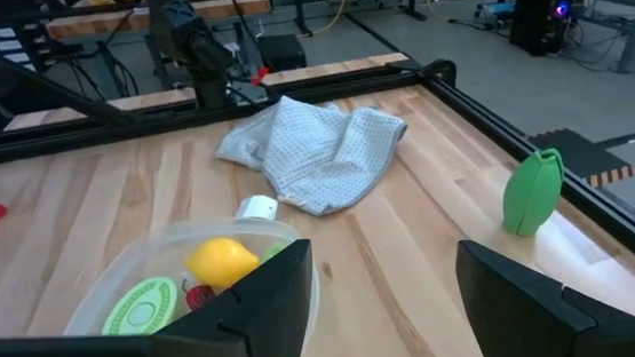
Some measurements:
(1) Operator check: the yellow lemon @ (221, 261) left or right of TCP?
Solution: Left.
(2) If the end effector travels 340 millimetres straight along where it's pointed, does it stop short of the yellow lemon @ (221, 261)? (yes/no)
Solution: no
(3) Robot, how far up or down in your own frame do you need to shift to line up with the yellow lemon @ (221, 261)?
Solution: Shift 112 millimetres down to line up.
